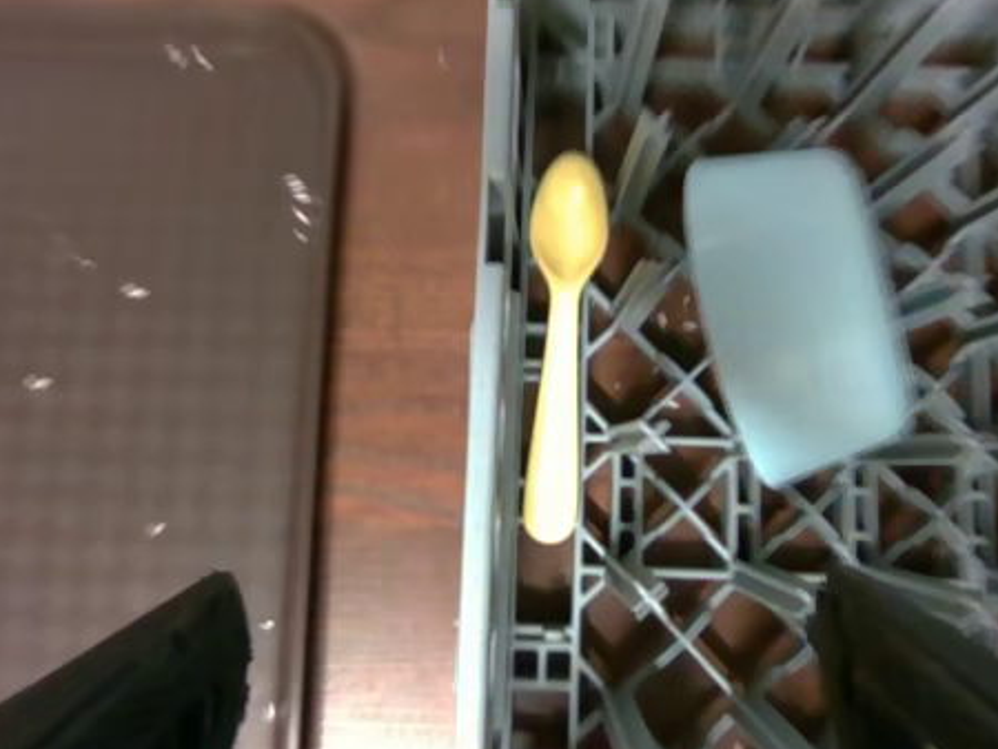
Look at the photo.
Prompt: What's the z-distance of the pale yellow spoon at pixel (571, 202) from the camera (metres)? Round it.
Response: 0.30 metres.

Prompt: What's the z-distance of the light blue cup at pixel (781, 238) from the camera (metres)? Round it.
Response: 0.21 metres.

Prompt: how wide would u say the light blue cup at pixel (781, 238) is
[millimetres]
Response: 57 millimetres.

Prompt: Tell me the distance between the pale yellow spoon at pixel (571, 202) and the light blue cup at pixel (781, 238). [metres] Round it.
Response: 0.11 metres.

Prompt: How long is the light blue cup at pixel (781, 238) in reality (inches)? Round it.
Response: 4 inches.

